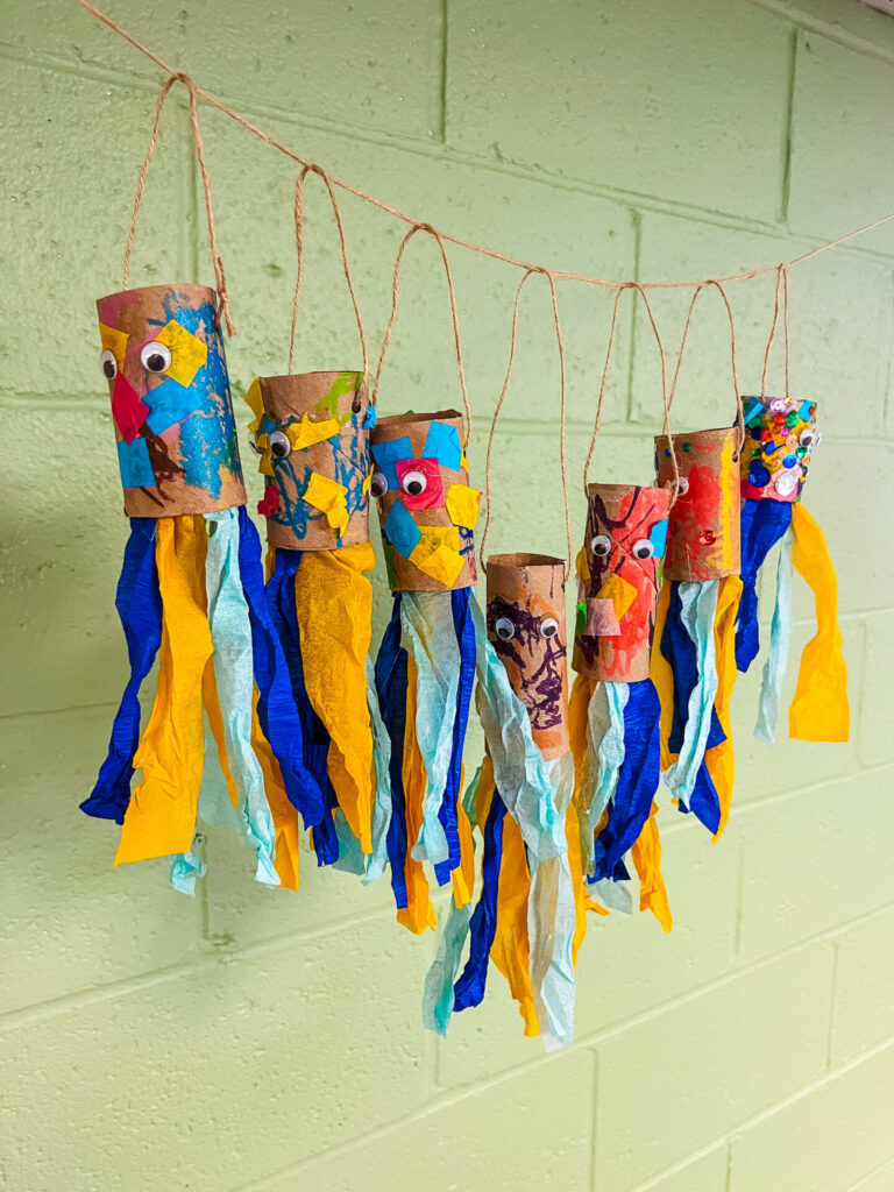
the toilet paper roll craft at <189, 587> z distance from camera	559 millimetres
approx. length of the toilet paper roll craft at <189, 587>	338 millimetres
the cardboard tube at <170, 402> est. width	48 millimetres
longer object the yellow tissue paper streamer at <171, 702> vs the cardboard tube at <170, 402>	The yellow tissue paper streamer
line length the pair of googly eyes at <147, 360> to the toilet paper roll craft at <189, 587>	95 millimetres
